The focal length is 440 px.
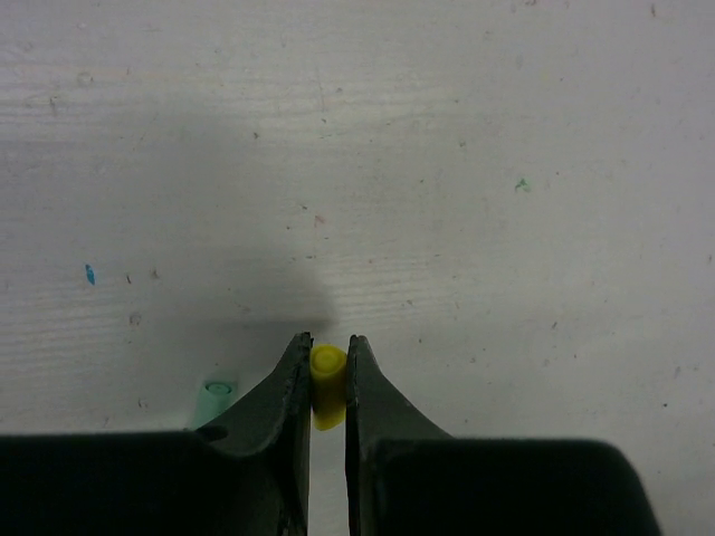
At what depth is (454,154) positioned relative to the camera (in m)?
0.163

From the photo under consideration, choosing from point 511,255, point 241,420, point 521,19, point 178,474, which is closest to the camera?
point 178,474

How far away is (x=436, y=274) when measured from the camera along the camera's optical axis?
0.569 feet

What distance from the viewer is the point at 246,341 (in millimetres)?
154

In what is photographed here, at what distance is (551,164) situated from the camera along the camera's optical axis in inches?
7.03

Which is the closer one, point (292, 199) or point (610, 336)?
point (292, 199)

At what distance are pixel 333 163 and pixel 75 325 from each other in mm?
97

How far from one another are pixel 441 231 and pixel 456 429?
0.304ft

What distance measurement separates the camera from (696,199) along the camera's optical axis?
0.212m

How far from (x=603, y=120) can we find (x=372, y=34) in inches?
4.20

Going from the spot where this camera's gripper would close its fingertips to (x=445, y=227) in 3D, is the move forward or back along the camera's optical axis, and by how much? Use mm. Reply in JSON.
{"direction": "forward", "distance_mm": 21}

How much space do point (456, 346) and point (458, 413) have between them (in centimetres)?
3.4

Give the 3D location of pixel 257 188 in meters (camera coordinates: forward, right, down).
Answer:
(0.142, -0.035, -0.027)

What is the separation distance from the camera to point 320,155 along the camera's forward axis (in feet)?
0.481

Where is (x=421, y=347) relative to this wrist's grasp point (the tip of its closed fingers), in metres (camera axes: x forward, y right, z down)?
(0.032, 0.032, 0.007)

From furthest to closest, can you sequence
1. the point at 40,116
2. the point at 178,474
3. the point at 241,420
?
the point at 40,116, the point at 241,420, the point at 178,474

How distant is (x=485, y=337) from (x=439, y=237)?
52mm

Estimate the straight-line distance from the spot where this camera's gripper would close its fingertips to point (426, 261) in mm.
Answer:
48

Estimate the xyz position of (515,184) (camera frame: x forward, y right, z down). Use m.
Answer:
(0.175, 0.061, -0.035)

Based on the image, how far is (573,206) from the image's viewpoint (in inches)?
7.40

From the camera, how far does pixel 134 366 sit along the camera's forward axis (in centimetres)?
14.4

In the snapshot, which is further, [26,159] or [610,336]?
[610,336]

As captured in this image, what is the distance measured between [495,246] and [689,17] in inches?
5.07

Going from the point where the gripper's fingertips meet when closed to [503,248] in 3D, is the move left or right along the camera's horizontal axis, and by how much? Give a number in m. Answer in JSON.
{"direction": "right", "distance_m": 0.066}

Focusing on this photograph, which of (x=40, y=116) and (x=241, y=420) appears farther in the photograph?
(x=40, y=116)

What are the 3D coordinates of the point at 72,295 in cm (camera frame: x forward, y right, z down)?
(13.2, -9.0, 0.7)

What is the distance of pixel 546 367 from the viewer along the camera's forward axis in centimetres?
20.7
